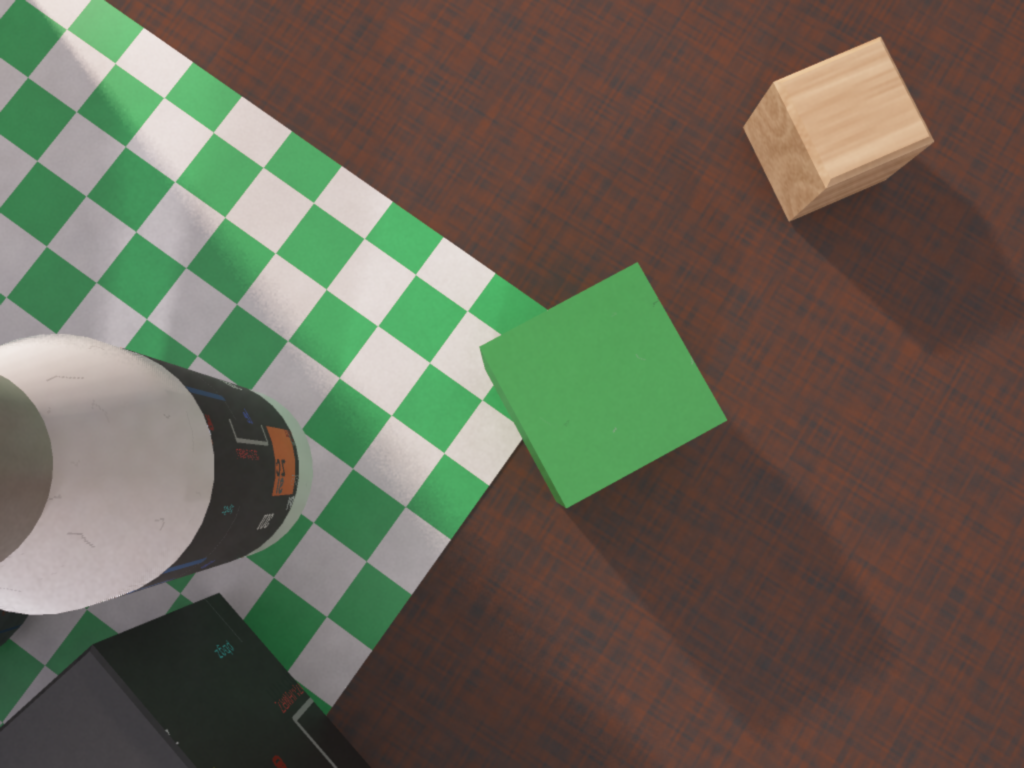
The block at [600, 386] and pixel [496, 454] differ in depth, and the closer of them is the block at [600, 386].
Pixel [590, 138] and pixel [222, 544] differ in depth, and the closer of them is pixel [222, 544].
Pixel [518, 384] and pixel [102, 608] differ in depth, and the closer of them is pixel [518, 384].
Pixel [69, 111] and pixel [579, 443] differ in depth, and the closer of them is pixel [579, 443].
